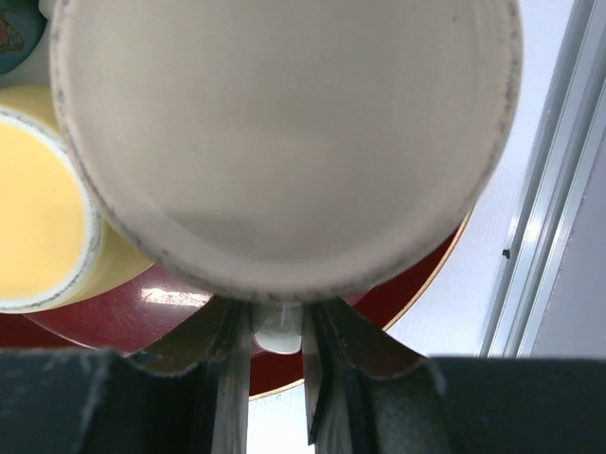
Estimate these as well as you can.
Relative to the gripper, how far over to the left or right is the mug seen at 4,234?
left by 0.074 m

